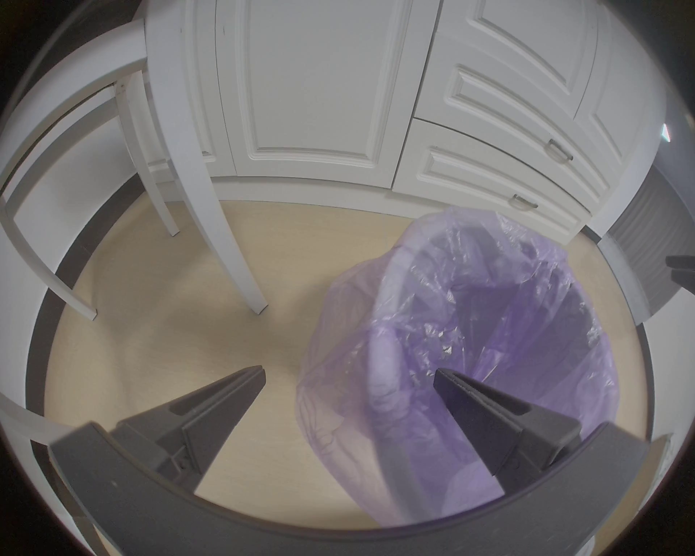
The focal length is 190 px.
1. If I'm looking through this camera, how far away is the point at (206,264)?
35.7 cm
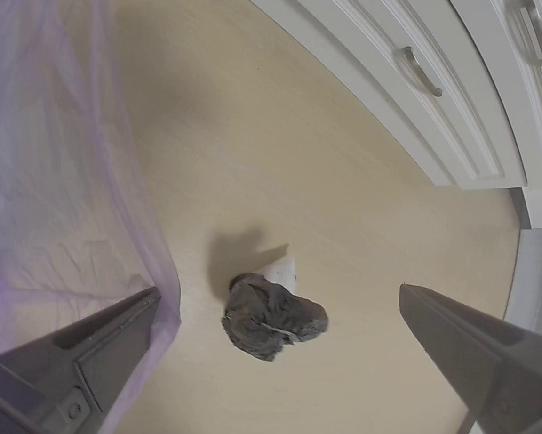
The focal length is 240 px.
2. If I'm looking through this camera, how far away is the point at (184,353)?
33.6 cm
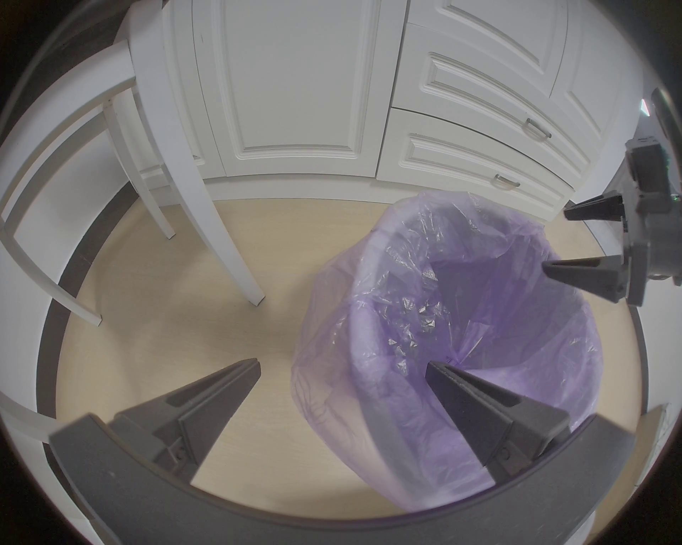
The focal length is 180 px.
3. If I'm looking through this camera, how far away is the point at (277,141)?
35.6 cm
